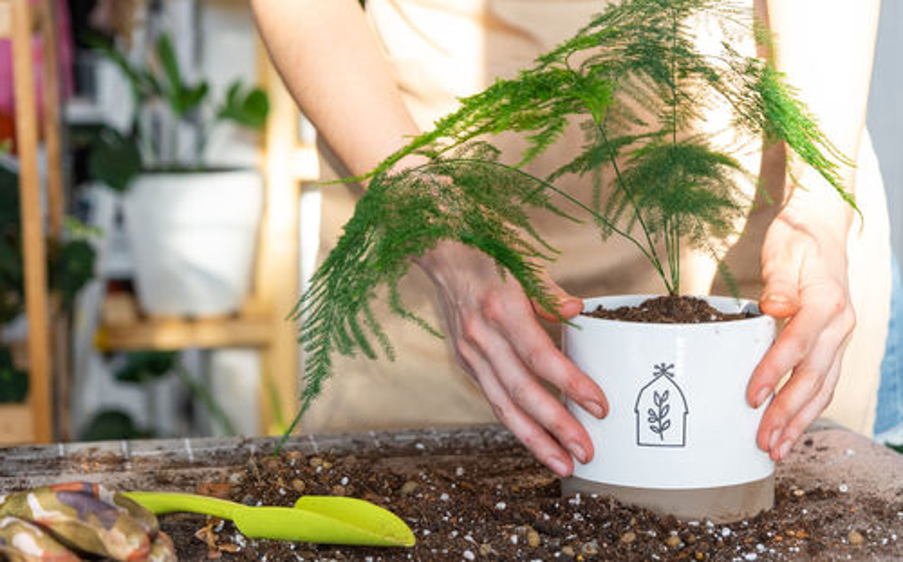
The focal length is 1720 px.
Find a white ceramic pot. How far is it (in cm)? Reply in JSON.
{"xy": [674, 411], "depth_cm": 108.9}
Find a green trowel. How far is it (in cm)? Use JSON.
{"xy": [291, 521], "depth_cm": 106.6}
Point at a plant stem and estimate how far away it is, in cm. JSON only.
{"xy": [676, 221], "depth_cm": 116.3}
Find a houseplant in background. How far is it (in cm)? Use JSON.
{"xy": [183, 187], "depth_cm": 245.6}
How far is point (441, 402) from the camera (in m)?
1.488
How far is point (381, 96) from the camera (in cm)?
129.0
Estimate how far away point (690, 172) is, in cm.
114.1
